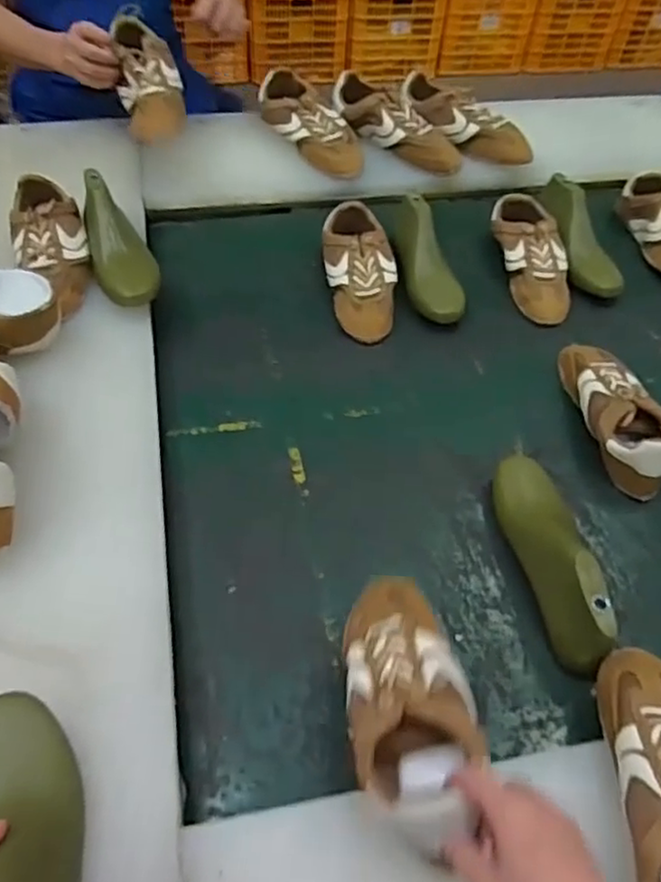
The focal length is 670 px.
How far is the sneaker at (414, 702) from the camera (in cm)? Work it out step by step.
Edges: (385, 577), (442, 859)
Real span parallel to the image plane ≈ 22.3 cm
Span in pixels = √((442 − 385)² + (859 − 577)²) = 288 px
Distance = focal length × real span / span in pixels = 670 × 22.3 / 288 = 51.9 cm
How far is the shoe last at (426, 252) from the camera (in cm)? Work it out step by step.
Edges: (403, 198), (453, 324)
Real span parallel to the image plane ≈ 19.3 cm
Span in pixels = √((453 − 403)² + (324 − 198)²) = 136 px
Distance = focal length × real span / span in pixels = 670 × 19.3 / 136 = 95.1 cm
